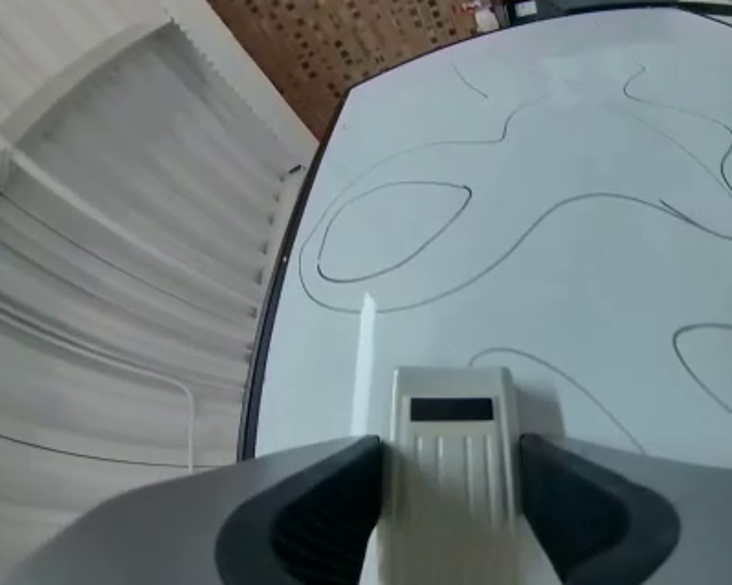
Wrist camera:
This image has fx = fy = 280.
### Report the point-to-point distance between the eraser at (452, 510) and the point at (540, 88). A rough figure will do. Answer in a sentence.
Going straight from the eraser at (452, 510) to the point at (540, 88) covers 415 millimeters.

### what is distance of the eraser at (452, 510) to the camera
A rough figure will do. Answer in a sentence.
The camera depth at the eraser at (452, 510) is 90 millimeters.

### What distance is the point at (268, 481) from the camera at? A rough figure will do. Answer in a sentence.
The point at (268, 481) has a depth from the camera of 75 millimeters.

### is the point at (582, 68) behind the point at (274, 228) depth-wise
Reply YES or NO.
NO

